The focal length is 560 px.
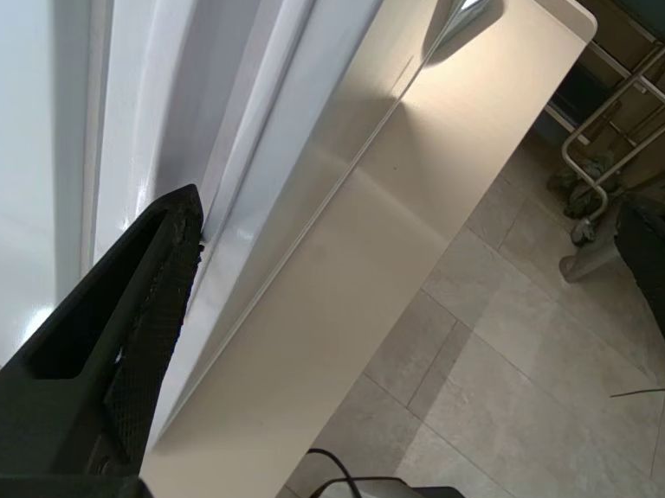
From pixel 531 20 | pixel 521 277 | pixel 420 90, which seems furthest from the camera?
pixel 521 277

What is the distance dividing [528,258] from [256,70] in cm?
182.9

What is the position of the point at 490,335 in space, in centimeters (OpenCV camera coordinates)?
(45.2, 25.1, 161.5)

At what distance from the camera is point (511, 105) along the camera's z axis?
617mm

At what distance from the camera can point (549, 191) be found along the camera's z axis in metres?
2.034

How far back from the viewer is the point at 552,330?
1.727 m

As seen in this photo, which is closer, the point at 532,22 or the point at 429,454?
the point at 532,22

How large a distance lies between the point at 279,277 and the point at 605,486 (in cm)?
154.2

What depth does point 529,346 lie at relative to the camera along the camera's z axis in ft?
5.434

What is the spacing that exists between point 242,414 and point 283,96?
24.8 centimetres

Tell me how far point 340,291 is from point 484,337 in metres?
1.296

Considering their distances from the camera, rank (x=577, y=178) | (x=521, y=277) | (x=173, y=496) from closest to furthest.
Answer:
1. (x=173, y=496)
2. (x=521, y=277)
3. (x=577, y=178)

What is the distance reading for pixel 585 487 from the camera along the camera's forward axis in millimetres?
1518

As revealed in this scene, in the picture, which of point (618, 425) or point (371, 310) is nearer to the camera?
point (371, 310)

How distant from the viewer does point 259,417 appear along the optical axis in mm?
332

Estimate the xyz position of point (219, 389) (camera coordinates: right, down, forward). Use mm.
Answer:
(-65, 81, 333)

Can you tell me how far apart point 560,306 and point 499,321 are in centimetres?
28.0

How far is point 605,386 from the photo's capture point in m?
1.714

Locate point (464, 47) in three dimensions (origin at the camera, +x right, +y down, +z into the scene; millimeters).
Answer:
(152, -232, 643)

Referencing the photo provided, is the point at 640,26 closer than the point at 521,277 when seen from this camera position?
Yes

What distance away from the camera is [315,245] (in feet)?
1.349

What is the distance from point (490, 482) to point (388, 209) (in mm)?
1185

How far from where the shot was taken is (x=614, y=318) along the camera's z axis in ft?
6.136
